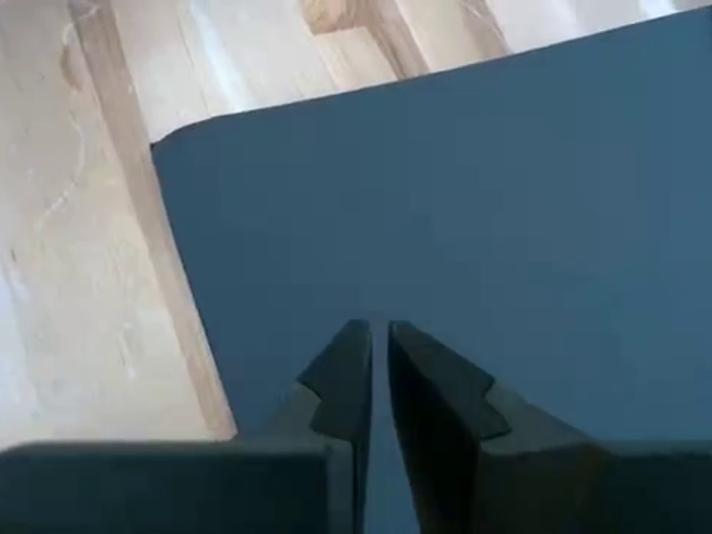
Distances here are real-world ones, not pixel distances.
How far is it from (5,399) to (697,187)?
0.932ft

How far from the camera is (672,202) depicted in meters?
0.218

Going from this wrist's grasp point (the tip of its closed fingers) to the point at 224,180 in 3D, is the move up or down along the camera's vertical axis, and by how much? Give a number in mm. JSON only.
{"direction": "up", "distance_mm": 50}

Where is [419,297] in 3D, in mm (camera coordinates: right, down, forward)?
(23, 11, 178)

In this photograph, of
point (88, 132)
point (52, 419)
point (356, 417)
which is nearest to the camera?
point (356, 417)

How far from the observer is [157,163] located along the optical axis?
0.548 ft

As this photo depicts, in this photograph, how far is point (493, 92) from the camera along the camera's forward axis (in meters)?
0.211

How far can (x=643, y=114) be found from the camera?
0.228 meters

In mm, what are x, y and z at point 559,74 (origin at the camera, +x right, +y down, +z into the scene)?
(93, -88, 223)

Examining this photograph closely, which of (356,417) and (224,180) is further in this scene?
(224,180)

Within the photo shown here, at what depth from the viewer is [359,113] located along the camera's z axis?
19.2 centimetres

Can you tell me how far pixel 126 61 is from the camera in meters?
0.175

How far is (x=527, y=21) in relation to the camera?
0.749ft

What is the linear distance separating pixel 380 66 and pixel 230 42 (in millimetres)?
62

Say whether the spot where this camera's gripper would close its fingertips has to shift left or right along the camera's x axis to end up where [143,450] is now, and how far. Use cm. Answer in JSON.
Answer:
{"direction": "left", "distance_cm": 2.1}

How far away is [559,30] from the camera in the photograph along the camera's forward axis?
23.2 centimetres

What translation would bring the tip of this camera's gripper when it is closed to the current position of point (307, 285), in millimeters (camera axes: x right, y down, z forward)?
(-23, -12, 59)

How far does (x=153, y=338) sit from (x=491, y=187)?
14.0 cm

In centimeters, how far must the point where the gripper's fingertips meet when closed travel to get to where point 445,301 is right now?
7.5

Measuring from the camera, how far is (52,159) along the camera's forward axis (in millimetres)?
159

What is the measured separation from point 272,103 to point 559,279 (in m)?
0.133

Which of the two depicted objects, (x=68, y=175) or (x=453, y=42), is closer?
(x=68, y=175)

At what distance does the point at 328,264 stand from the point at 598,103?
0.151 meters

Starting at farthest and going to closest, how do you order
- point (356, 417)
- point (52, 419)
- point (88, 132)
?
point (88, 132), point (52, 419), point (356, 417)

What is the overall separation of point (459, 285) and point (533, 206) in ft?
0.162

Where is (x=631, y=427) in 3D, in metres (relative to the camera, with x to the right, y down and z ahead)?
(0.103, 0.061, 0.184)
